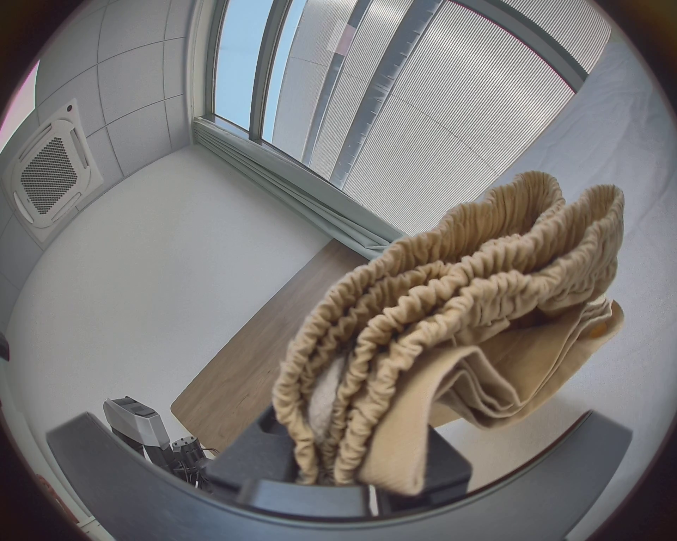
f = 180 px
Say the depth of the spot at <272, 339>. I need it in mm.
Roughly 881 millimeters from the viewpoint.
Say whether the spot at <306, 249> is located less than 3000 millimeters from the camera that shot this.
Yes
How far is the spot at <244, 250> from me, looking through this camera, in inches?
About 43.4 inches.
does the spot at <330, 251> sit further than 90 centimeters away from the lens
Yes
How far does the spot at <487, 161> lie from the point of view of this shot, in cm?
Approximately 62.3 centimeters.
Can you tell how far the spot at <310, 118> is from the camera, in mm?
The depth is 962 millimeters.
